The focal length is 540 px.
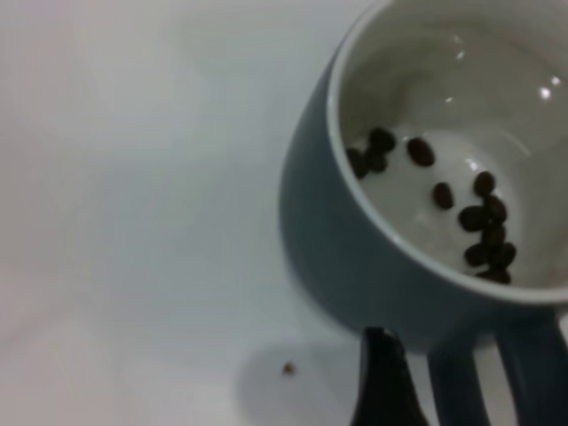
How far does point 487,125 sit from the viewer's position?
0.205 meters

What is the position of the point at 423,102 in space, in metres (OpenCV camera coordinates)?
(0.054, -0.043, 0.202)

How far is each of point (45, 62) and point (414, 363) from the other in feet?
0.581

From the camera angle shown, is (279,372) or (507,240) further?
(507,240)

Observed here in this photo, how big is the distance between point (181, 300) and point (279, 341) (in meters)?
0.036

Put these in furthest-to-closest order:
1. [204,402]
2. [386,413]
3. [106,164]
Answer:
[106,164]
[204,402]
[386,413]

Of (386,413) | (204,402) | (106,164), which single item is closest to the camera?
(386,413)

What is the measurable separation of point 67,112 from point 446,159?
14.6 centimetres

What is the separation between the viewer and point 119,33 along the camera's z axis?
215mm

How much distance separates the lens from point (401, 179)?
0.208 meters

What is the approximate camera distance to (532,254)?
0.196 meters

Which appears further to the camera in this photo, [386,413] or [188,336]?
[188,336]

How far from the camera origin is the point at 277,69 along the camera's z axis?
0.699 feet

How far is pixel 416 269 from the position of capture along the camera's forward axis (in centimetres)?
12.1

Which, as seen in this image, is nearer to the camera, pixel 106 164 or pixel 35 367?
pixel 35 367

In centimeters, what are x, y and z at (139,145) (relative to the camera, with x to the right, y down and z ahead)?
(-5.2, -2.7, 20.2)

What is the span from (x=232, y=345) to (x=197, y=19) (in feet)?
0.422

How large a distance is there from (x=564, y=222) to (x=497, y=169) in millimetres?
31

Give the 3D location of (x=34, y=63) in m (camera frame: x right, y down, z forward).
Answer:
(-0.094, -0.059, 0.210)

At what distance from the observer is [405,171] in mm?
209

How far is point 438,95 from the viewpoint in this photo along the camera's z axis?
20.0 cm

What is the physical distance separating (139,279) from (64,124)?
0.066 m

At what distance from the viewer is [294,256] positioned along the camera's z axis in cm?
19.5
